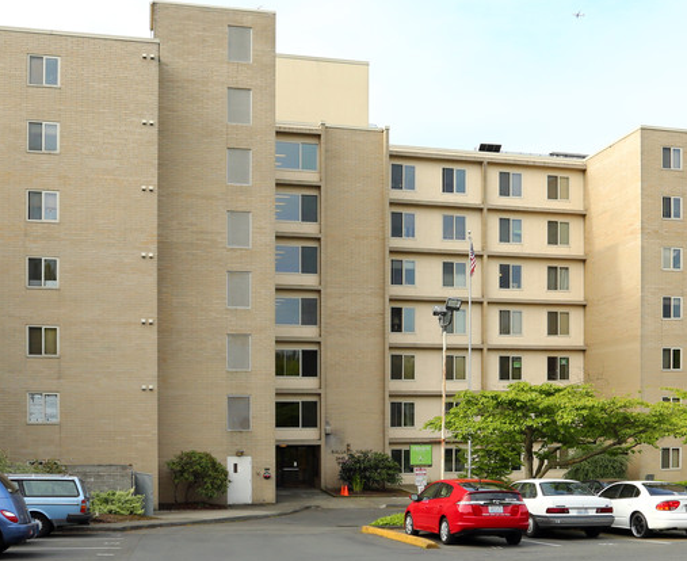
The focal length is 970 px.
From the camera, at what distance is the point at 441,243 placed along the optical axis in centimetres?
5369

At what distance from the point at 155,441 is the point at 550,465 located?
16086mm

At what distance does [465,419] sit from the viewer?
110ft

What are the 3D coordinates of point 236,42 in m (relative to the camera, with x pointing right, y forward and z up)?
(-4.81, 44.36, 10.73)

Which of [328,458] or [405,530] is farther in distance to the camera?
[328,458]

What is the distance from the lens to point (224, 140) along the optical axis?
43.9m

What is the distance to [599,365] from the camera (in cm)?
5301

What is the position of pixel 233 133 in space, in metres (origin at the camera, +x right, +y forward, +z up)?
(-4.91, 44.05, 6.59)

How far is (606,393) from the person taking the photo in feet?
170

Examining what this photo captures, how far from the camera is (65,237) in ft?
132

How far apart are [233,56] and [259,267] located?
962cm

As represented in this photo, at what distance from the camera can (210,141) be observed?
143 ft

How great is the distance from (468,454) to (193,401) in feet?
46.6

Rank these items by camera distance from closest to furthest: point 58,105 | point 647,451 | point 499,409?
point 499,409 → point 58,105 → point 647,451

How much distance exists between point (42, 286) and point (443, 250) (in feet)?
72.9

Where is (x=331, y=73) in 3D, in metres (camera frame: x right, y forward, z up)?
(-0.67, 55.50, 11.72)

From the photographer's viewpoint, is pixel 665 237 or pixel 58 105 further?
pixel 665 237

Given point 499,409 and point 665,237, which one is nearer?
point 499,409

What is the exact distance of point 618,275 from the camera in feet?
168

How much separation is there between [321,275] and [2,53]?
18.6 m

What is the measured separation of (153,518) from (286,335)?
16.2 meters

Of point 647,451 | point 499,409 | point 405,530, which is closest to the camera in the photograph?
point 405,530

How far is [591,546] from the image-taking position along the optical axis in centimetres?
2171
